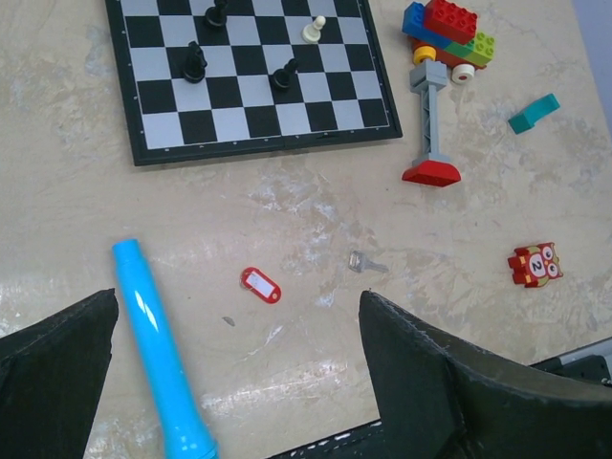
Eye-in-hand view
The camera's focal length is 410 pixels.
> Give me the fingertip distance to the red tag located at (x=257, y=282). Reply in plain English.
Straight-line range from the fingertips to the red tag located at (x=257, y=282): 28.6 centimetres.
